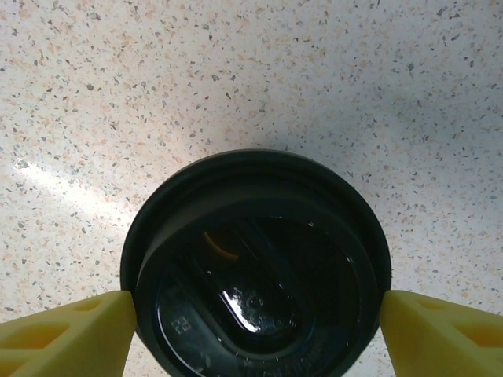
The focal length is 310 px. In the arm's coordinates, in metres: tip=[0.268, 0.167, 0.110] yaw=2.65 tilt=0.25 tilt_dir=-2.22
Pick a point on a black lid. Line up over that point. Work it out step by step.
Black lid: pixel (255, 266)
Where the gripper would land: (256, 294)
Gap right in the picture ≈ 0.000 m
Gap up in the picture ≈ 0.009 m
Picture right, in the arm's axes = (cos(yaw), sin(yaw)) = (cos(2.65), sin(2.65)) = (-0.882, 0.472)
Picture up, in the arm's axes = (-sin(yaw), cos(yaw)) = (-0.472, -0.882)
Move = gap right * picture right + gap up * picture up = 0.000 * (-0.882, 0.472) + 0.009 * (-0.472, -0.882) = (-0.004, -0.008) m
Goal = tip + move = (0.268, 0.167) + (-0.004, -0.008) = (0.264, 0.159) m
Distance to move = sqrt((-0.004)^2 + (-0.008)^2) = 0.009 m
Lined up to begin with (within 0.02 m)? 0.009 < 0.02, so yes
